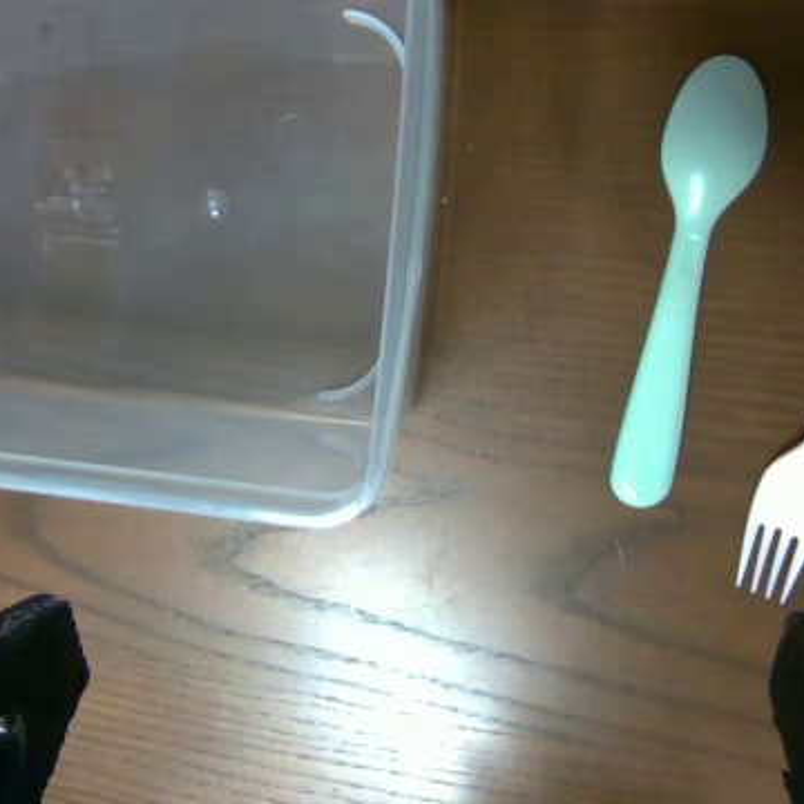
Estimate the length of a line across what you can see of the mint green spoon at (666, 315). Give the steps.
Physical span ≈ 15.6 cm
Edges: (617, 494), (737, 59)
Apparent span = √((737 - 617)² + (494 - 59)²) = 451 px
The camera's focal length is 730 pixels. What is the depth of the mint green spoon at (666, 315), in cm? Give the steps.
Depth = focal length × physical span / apparent span = 730 × 15.6 / 451 = 25.3 cm
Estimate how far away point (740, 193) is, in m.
0.251
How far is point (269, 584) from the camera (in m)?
0.301
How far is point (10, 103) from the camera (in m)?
0.294
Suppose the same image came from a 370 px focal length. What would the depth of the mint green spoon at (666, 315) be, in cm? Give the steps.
Depth = focal length × physical span / apparent span = 370 × 15.6 / 451 = 12.8 cm
